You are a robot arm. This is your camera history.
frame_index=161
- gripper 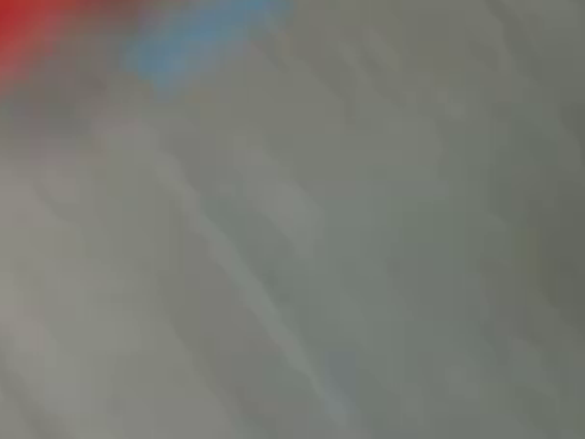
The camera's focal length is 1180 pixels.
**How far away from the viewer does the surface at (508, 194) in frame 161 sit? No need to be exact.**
About 0.28 m.

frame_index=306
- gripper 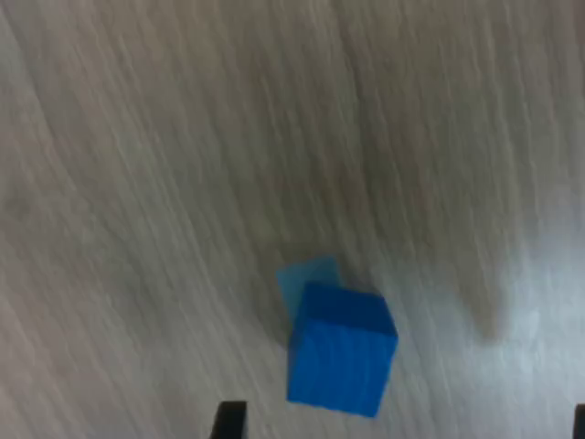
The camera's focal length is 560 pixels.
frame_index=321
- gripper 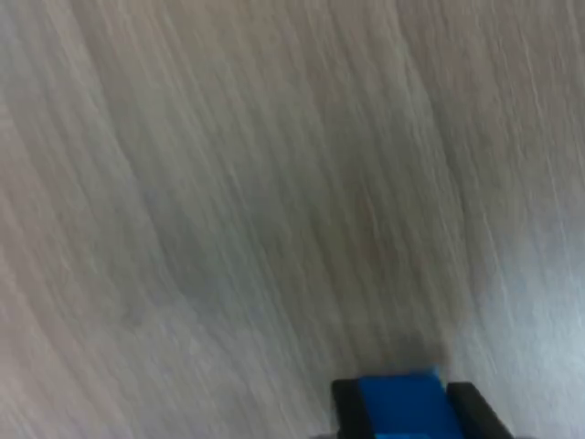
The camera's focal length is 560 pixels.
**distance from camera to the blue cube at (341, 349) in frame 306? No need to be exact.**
The blue cube at (341, 349) in frame 306 sits about 0.15 m away.

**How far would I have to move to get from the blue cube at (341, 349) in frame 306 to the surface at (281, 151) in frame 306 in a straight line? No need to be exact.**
roughly 0.06 m

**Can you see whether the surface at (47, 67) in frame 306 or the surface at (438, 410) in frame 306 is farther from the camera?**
The surface at (438, 410) in frame 306 is further away.

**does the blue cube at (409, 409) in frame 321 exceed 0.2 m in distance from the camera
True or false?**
false

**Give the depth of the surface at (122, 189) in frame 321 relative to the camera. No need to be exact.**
Somewhere near 0.16 m.

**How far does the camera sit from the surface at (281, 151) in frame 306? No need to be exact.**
About 0.16 m.

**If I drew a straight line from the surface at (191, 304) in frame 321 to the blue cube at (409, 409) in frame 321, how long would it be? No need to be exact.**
It's about 0.07 m.

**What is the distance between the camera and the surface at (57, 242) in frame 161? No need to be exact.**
The depth is 0.31 m.

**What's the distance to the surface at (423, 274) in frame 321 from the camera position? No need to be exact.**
The depth is 0.16 m.

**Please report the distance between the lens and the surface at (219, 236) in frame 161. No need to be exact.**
Looks like 0.30 m.

